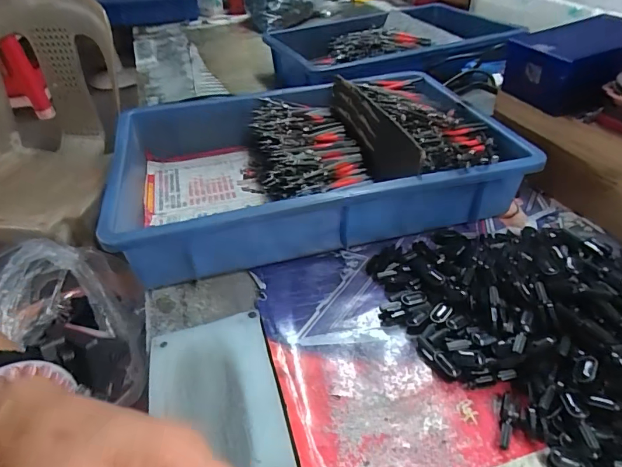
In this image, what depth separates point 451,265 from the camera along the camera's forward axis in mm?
401

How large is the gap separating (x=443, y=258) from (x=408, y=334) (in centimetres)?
8.8

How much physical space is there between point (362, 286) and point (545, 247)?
16.8cm

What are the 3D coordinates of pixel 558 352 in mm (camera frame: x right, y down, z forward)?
(178, 86, 306)

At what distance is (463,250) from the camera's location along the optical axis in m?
0.41

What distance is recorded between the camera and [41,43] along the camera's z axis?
1.11 metres

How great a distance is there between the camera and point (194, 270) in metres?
0.40

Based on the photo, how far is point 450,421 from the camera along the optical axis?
0.991 ft

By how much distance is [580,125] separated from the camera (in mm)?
446

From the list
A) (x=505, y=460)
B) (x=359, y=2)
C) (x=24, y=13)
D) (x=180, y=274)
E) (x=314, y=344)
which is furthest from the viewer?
(x=359, y=2)

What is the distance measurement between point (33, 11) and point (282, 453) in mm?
1356

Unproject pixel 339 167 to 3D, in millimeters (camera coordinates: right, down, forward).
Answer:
(32, -73, 473)

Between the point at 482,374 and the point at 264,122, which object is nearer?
the point at 482,374

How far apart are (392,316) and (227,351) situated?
0.469 feet

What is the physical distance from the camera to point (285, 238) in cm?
40.8

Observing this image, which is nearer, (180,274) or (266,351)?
(266,351)

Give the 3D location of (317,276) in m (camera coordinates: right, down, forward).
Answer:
(0.007, 0.043, 0.422)

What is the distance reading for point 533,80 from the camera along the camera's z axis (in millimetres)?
460

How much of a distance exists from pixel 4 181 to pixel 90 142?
25.5 cm

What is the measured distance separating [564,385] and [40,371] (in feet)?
1.10

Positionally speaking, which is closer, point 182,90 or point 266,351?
point 266,351

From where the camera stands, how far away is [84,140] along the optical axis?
1239mm

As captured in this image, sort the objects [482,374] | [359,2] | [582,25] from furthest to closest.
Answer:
[359,2]
[582,25]
[482,374]
